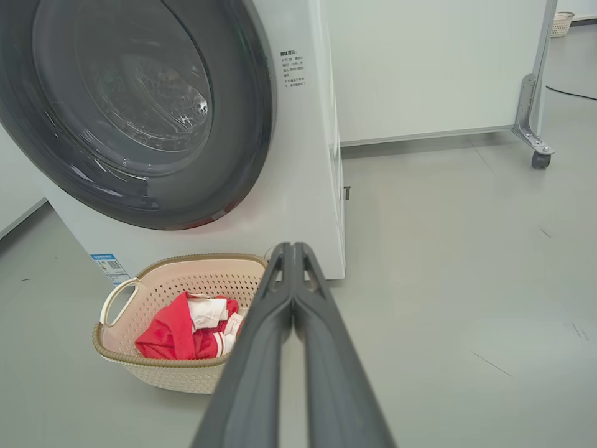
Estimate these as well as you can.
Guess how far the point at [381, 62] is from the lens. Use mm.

914 millimetres.

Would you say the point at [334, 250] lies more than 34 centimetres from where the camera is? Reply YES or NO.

YES.

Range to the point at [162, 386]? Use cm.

It's 47.6 centimetres away.

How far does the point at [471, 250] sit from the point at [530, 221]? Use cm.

Close to 17.9 centimetres.

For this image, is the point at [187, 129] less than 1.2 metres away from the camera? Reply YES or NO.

YES.

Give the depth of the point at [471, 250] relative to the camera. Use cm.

It's roughly 69.3 centimetres from the lens.

